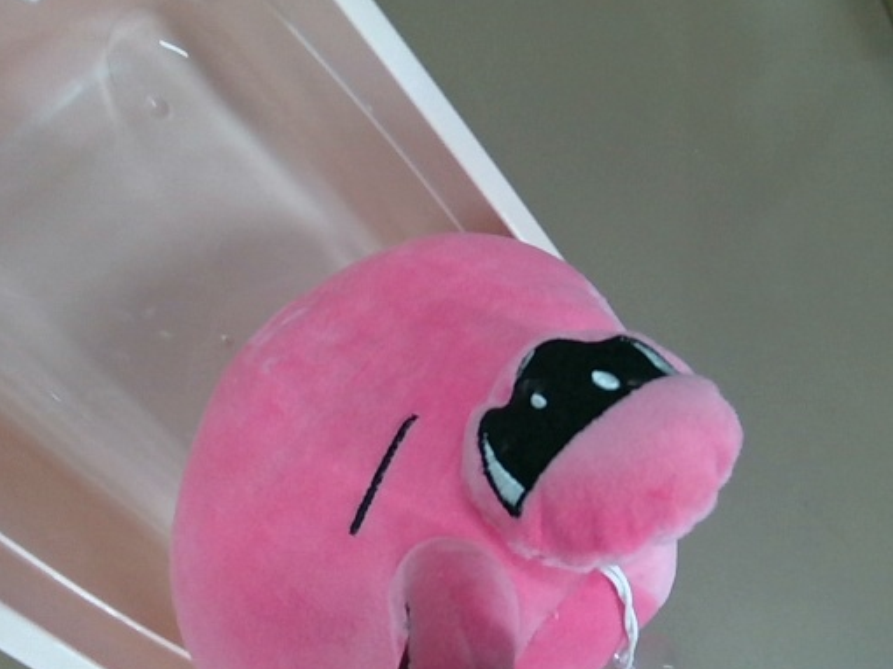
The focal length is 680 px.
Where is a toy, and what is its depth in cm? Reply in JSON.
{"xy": [452, 466], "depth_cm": 17.7}
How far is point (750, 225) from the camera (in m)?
0.501
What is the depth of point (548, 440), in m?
0.165
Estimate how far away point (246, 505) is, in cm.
19.0
